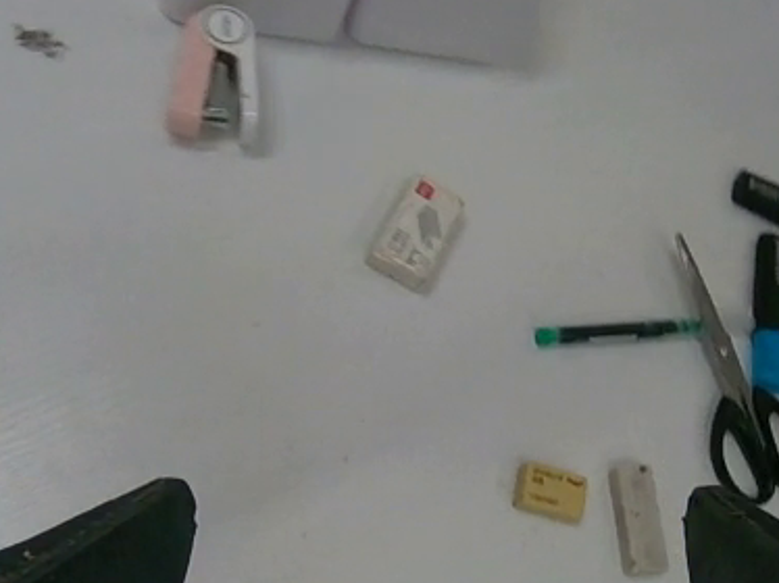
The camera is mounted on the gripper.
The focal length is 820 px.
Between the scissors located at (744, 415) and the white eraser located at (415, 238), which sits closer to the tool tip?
The white eraser

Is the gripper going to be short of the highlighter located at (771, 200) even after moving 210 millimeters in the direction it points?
Yes

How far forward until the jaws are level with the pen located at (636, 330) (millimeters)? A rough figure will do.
229 millimeters

